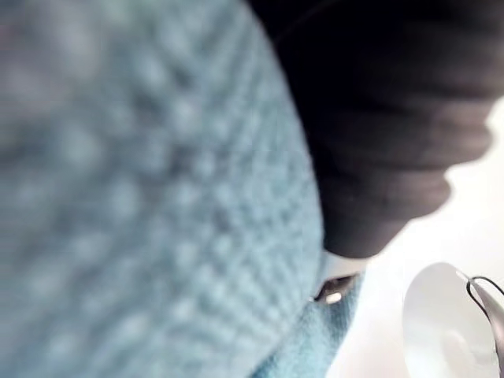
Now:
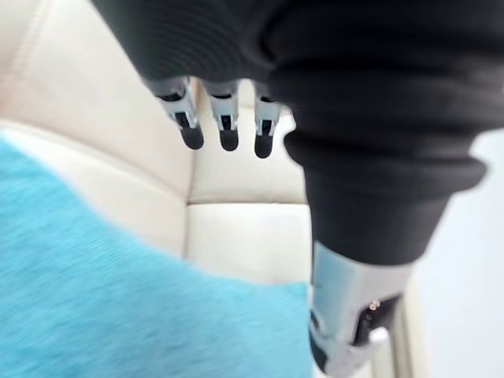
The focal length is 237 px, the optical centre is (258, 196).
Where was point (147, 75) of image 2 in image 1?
moved
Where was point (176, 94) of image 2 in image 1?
moved
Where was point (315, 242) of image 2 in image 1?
on the gripper
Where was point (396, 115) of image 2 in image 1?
on the gripper
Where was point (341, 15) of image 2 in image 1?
on the gripper
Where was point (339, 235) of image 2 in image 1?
on the gripper
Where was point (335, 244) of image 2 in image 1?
on the gripper
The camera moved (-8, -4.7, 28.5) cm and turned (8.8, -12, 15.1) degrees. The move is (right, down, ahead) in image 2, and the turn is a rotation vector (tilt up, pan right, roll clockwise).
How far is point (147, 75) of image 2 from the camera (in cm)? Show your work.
Same point in image 1: it moved, so can't triangulate
Estimated depth ≈ 8.1 cm
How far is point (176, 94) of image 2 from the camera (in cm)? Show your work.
Same point in image 1: it moved, so can't triangulate
Estimated depth ≈ 11.2 cm
